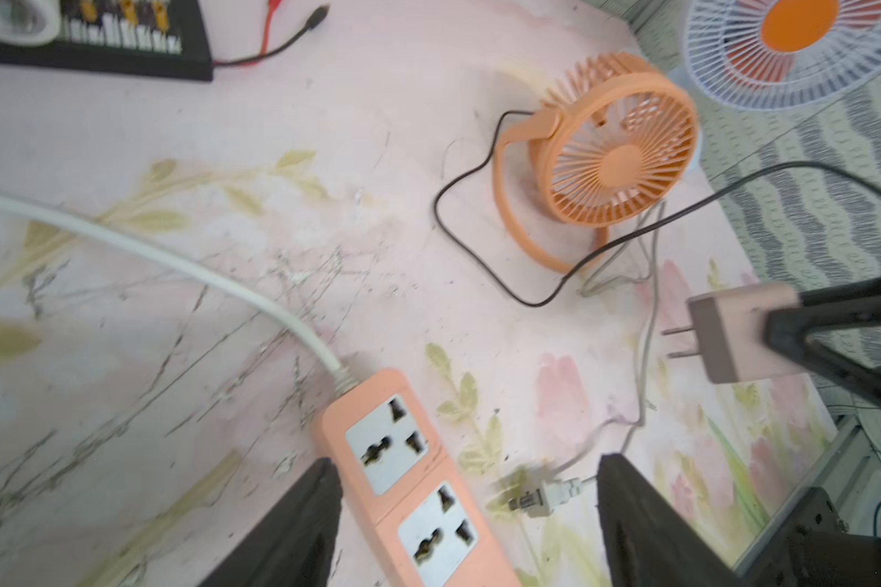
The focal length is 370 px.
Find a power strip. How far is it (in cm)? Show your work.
Pixel: (408, 496)
Edge pixels: (366, 536), (464, 482)
Size in pixels = sqrt((464 - 366)^2 + (536 - 482)^2) = 112 px
Actual size ≈ 5.3 cm
Distance from the camera = focal length * actual size / size in pixels = 370 * 5.3 / 112 = 17.5 cm
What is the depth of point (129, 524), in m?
0.156
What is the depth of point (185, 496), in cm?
16.8
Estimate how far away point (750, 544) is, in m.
0.334
